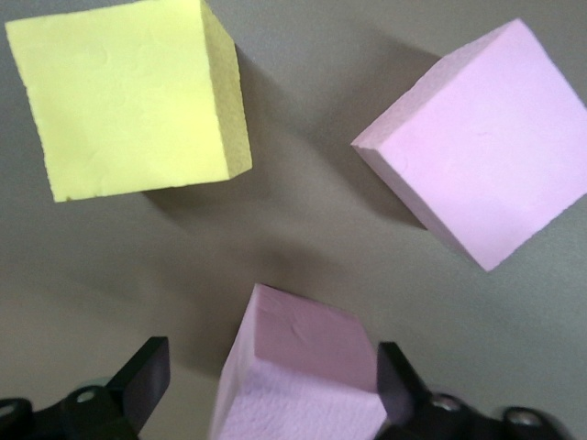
**Question:** Please tell me how far I should go up or down in the end effector's frame to center on the pink block at (480,148). Answer in cm.
**Answer:** up by 9.1

**Question:** Hey, is the yellow block at (133,82) within 9 cm of your fingertips right now?
**Answer:** no

**Question:** In image terms, is the pink block at (480,148) left of the end effector?
**Answer:** no

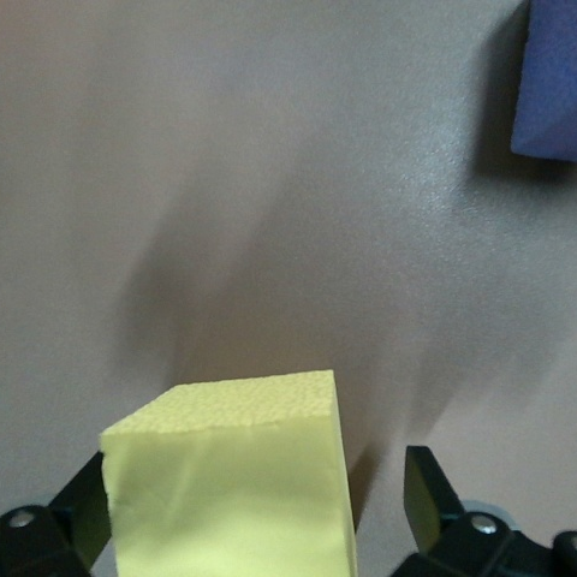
**Question:** Hey, is the matte yellow block within 2.3 cm of your fingertips right now?
**Answer:** no

